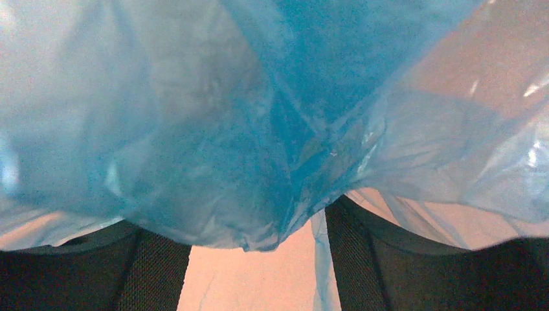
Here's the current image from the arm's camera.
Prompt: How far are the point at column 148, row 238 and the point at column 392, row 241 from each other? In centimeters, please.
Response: 7.4 cm

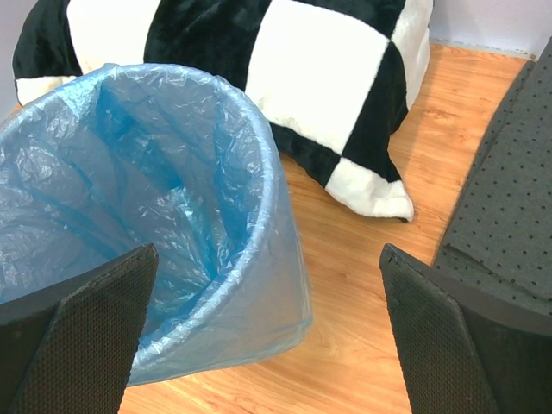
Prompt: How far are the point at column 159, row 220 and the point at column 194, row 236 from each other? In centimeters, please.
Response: 4.5 cm

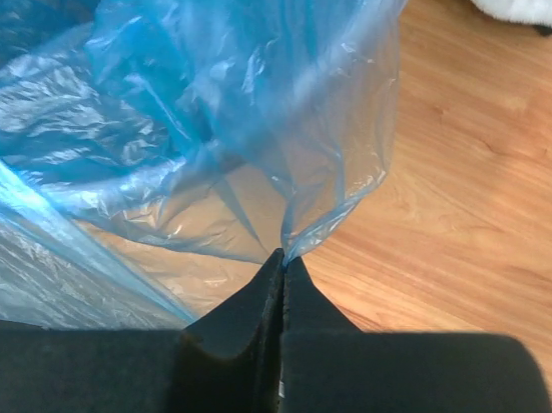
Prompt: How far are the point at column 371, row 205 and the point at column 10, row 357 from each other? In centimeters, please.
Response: 35.8 cm

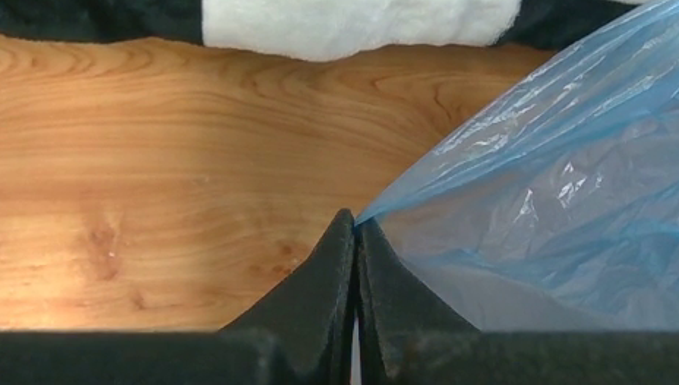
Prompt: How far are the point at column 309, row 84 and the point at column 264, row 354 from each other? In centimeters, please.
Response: 33.0 cm

